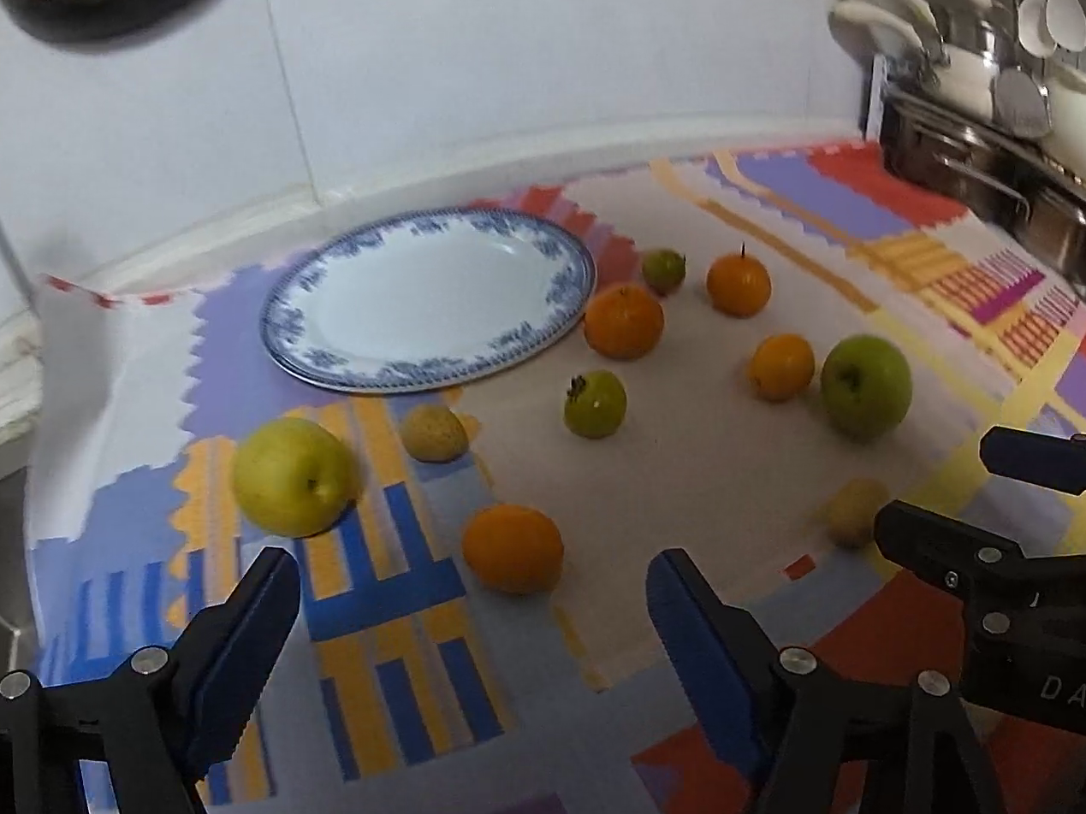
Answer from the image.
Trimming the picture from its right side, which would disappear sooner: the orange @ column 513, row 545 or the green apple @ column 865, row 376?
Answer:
the green apple
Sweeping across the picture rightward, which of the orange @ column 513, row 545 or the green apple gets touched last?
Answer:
the green apple
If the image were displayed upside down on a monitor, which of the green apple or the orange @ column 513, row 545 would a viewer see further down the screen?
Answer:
the green apple
